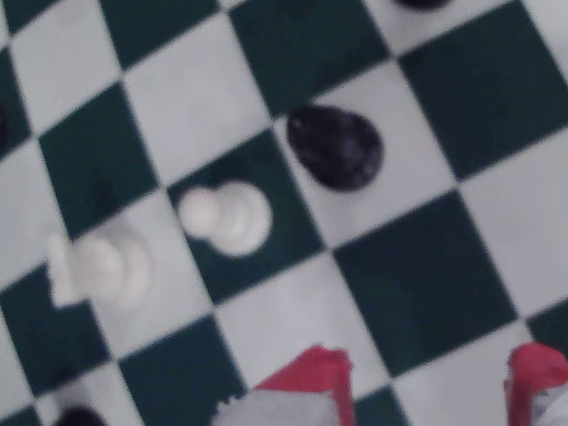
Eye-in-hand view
Distance, pixel (366, 335) to pixel (516, 315)?
A: 12.6 cm
B: 7.0 cm
C: 22.8 cm
D: 3.9 cm

D

How far away from the viewer does pixel (39, 134) sit?
A: 38.1 cm
B: 24.6 cm

B

Find the real distance, not the image one, between pixel (183, 126) and pixel (2, 67).
A: 12.9 cm
B: 7.9 cm

B

What's the camera's distance to pixel (366, 335)?
A: 20.7 cm
B: 38.0 cm

A

Does the camera see pixel (516, 315) at a greater distance than pixel (2, 67)?
A: Yes
B: No

B

Estimate the distance between the camera and pixel (346, 215).
A: 21.1 cm
B: 13.7 cm

A

